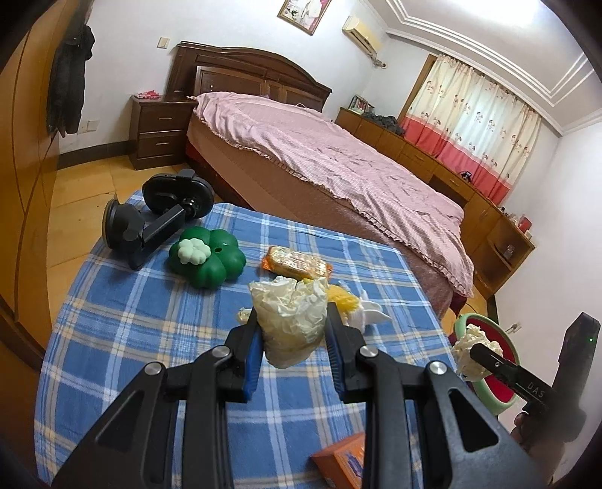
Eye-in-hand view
Prompt: Towing the white tissue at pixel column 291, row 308 and the black suction-cup mount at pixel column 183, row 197 away from the lens together, is the white tissue the trailing one?
Response: yes

Prompt: On a mirror-reversed display of this view, which side of the black suction-cup mount would the snack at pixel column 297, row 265 show up on, right or left?
Response: left

Prompt: Is the strip of image to the left of the black suction-cup mount wider than the strip to its right?
Response: no

Prompt: Leaving out the nearer of the white tissue and the black suction-cup mount to the camera, is the white tissue the one left?
Response: no

